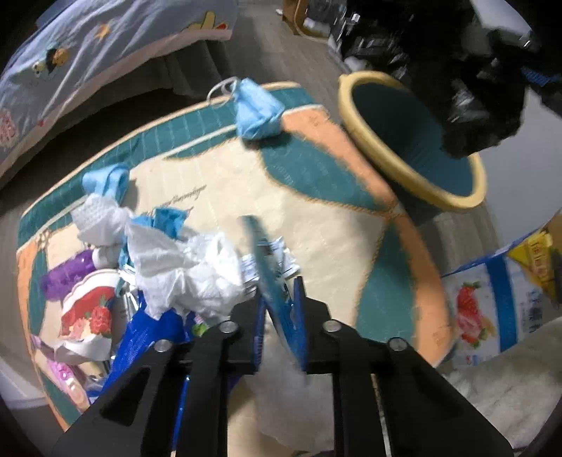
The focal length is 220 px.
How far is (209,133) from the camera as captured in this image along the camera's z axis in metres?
0.217

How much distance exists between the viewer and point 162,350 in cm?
6.0

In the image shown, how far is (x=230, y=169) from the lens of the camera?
0.667 ft

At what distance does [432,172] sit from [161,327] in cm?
47.3

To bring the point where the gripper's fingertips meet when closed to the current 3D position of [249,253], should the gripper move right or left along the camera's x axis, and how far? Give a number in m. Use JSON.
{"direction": "left", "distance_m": 0.026}

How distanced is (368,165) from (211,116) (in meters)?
0.193

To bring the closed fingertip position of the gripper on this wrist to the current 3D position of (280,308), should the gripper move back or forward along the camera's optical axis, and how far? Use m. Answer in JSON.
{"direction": "back", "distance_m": 0.030}

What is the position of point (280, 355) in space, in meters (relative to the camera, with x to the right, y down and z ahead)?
(0.000, 0.095, 0.148)

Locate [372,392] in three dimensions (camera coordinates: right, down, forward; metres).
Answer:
(0.025, 0.045, 0.044)

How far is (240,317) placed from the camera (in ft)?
0.280

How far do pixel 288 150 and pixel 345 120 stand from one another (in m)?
0.078

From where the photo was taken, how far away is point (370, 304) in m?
0.168

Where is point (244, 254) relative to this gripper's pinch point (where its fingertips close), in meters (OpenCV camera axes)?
(-0.029, -0.017, 0.044)

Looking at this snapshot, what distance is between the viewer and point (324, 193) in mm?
201

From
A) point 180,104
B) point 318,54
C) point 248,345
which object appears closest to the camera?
point 248,345

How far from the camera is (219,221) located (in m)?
0.184

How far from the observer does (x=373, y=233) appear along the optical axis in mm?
190

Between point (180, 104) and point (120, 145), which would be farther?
point (180, 104)

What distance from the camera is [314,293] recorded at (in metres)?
0.169

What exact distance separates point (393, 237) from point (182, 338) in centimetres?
19.3

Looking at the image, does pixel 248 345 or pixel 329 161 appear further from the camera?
pixel 329 161

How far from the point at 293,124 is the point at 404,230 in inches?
6.66

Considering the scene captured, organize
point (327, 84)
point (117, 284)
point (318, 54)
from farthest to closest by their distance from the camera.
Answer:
point (318, 54)
point (327, 84)
point (117, 284)

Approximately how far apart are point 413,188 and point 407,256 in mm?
69

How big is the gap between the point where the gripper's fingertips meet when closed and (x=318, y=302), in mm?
38

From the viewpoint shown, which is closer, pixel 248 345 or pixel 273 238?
pixel 248 345

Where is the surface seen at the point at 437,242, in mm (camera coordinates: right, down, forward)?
(418, 28, 470)
